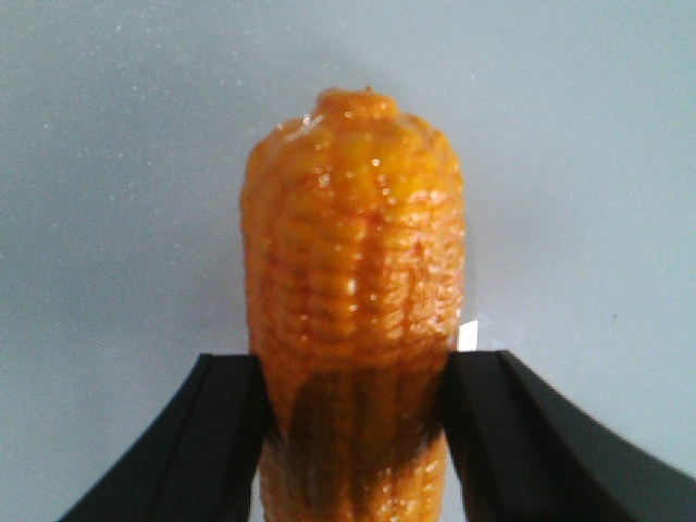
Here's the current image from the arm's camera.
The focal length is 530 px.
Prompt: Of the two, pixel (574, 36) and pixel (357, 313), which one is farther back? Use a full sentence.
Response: Between pixel (574, 36) and pixel (357, 313), the one lying at greater depth is pixel (574, 36).

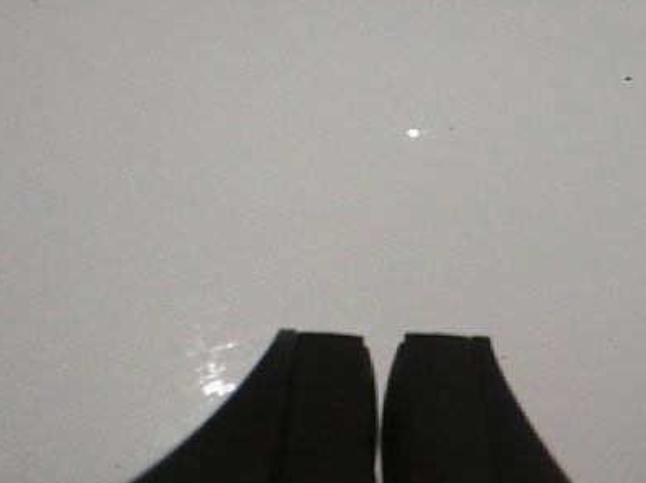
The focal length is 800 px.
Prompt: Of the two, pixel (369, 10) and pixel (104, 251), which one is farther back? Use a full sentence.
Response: Between pixel (369, 10) and pixel (104, 251), the one lying at greater depth is pixel (369, 10).

